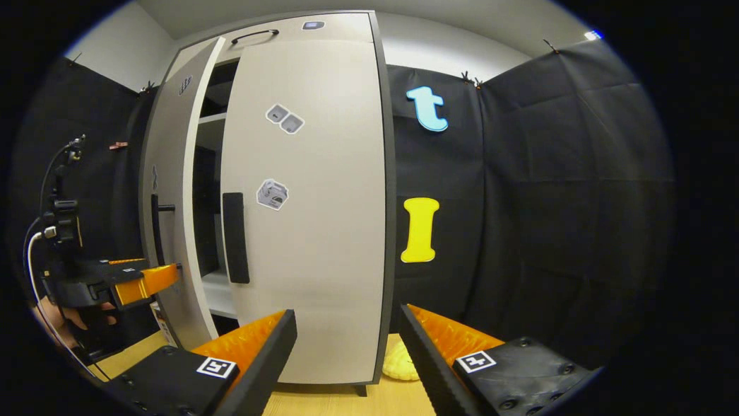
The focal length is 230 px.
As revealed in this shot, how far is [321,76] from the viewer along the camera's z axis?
325 millimetres

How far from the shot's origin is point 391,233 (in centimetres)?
36.8

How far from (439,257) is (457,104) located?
38.62 inches

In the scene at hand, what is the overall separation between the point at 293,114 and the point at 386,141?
156 mm

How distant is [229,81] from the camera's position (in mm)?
419

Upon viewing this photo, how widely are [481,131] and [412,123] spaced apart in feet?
1.466

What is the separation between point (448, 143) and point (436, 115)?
0.178 metres

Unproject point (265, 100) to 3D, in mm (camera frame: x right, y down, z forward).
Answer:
(-156, -192, 291)

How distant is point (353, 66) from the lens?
1.129 feet

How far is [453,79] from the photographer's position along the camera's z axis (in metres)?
1.148

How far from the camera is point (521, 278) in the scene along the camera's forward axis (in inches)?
32.40

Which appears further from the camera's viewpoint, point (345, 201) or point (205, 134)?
point (205, 134)

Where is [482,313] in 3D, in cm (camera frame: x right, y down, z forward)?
(64.8, 65.2, 102.5)

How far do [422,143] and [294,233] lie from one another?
0.944 m

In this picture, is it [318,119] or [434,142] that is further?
[434,142]

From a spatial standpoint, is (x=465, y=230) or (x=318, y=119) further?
(x=465, y=230)

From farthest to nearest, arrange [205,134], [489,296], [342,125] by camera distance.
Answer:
[489,296] > [205,134] > [342,125]

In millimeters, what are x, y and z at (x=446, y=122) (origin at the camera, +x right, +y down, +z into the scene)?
(430, -514, 1099)

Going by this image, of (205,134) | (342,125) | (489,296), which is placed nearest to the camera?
(342,125)

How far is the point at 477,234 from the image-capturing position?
45.37 inches

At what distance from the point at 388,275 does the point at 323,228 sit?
0.144m

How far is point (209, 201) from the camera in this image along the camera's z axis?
60.2cm

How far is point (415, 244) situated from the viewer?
108.2 cm
